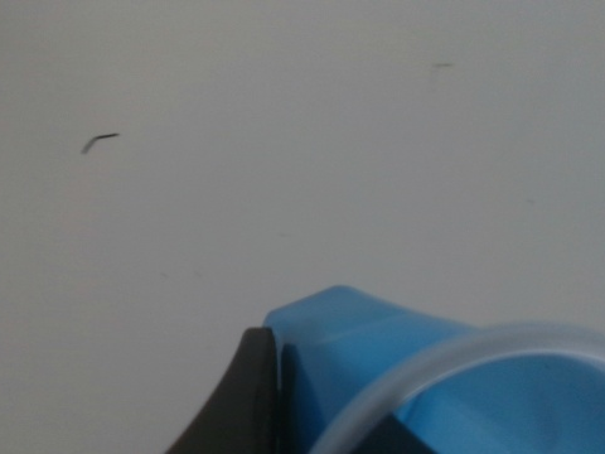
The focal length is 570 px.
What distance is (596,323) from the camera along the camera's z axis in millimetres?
261

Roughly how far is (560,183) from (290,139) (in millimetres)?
123

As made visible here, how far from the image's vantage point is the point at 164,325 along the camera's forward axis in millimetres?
233

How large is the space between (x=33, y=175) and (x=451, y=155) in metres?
0.178

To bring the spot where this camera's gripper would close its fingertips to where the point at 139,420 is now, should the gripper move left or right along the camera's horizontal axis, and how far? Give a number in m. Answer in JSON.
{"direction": "left", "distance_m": 0.065}

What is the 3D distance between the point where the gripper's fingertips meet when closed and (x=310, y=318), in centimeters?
12.0

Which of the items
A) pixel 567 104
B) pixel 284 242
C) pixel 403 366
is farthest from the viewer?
pixel 567 104

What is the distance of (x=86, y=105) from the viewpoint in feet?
0.766

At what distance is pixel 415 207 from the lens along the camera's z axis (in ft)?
0.826

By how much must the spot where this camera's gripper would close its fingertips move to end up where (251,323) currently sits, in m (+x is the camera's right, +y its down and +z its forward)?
(-0.020, 0.011, 0.119)

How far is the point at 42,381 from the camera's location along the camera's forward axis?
0.225m

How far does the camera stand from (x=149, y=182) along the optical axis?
23.5 centimetres

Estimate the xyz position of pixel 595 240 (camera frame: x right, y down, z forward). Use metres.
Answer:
(0.131, 0.006, 0.263)

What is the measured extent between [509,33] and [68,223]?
0.209m

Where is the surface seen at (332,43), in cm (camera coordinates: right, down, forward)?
(1.3, -8.0, 25.0)

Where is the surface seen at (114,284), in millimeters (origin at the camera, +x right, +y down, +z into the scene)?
(-77, 24, 231)

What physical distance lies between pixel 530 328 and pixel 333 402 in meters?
0.194

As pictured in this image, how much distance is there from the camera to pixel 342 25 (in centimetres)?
25.1

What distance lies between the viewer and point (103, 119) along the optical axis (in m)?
0.234

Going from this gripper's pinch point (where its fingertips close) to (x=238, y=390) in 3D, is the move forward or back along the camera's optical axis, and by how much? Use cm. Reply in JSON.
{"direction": "back", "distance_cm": 2.9}

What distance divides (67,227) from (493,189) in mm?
183

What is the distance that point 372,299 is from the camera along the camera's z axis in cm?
24.6

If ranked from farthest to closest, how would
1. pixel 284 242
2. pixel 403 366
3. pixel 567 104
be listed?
pixel 567 104, pixel 284 242, pixel 403 366

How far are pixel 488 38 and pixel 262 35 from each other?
0.332ft

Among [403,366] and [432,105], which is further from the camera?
[432,105]
